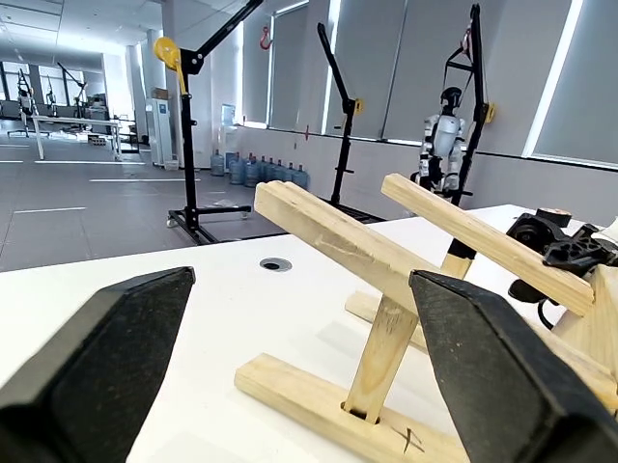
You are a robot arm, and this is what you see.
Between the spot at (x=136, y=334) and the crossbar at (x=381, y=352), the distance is 167 mm.
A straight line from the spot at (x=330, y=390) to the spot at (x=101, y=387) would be 212 mm long.
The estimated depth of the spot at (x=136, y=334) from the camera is 71 mm.
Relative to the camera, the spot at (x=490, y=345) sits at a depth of 63 mm.
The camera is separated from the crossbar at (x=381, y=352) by 202 mm.
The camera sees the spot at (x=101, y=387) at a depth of 62 mm.
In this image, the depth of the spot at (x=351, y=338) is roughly 342 mm.
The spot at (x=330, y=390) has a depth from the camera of 245 mm.
